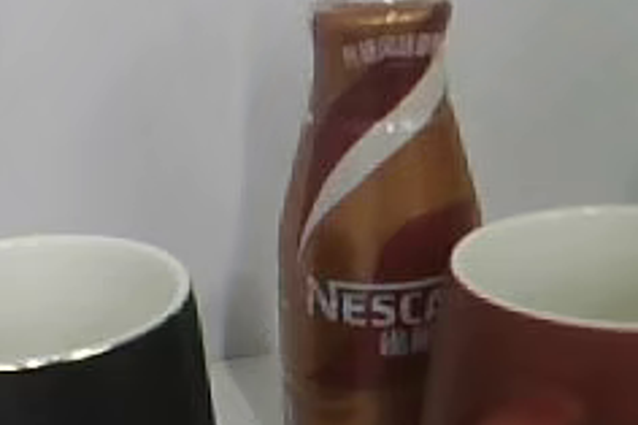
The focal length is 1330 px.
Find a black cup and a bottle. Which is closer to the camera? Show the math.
Black cup: at (25, 388), depth ≈ 27.4 cm
Bottle: at (379, 196), depth ≈ 35.1 cm
Depths: 27.4 < 35.1
Answer: black cup
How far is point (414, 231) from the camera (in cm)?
35.2
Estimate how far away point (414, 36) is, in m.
0.339
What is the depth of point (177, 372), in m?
0.294
